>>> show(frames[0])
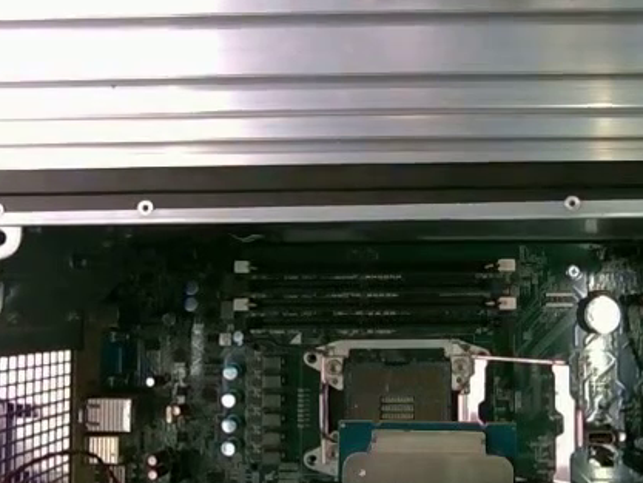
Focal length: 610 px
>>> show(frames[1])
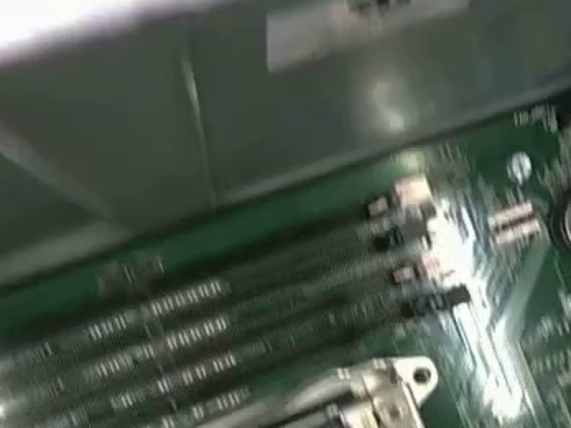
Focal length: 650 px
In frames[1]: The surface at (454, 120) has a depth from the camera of 0.19 m.
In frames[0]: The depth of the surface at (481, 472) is 0.14 m.
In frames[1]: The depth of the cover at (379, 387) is 0.18 m.
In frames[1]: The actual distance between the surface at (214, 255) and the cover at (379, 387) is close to 0.06 m.
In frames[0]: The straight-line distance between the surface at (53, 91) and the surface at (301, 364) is 0.23 m.
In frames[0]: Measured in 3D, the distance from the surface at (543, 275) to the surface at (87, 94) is 0.30 m.
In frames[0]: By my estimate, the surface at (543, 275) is 0.33 m from the camera.
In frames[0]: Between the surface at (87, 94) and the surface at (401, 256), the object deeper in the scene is the surface at (87, 94).
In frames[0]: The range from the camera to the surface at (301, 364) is 0.34 m.
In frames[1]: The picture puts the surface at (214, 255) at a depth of 0.18 m.
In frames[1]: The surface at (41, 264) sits 0.18 m from the camera.
